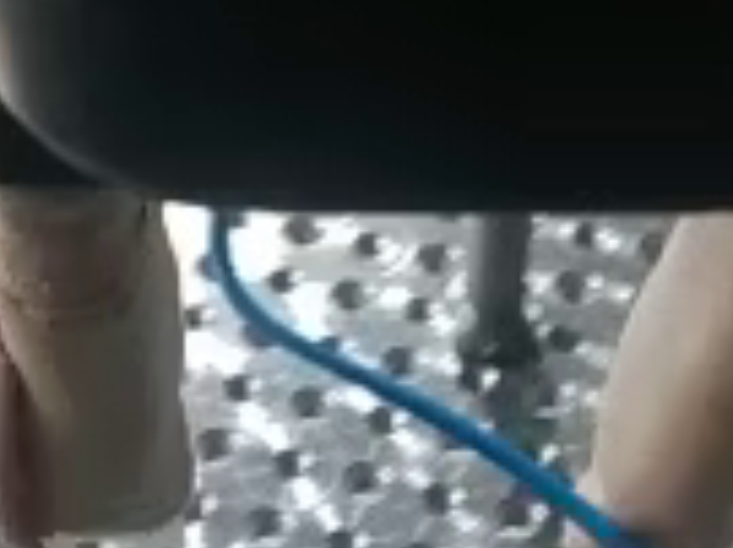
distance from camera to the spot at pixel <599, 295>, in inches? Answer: About 12.9 inches.
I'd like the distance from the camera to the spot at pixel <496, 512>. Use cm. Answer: It's roughly 29.4 centimeters from the lens.
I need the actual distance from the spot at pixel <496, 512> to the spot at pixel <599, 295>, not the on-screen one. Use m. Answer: Roughly 0.056 meters.
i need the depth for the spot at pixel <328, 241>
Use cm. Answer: 33.6 centimeters or so.
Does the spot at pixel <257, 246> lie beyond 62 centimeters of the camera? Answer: no
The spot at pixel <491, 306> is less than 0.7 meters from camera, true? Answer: yes
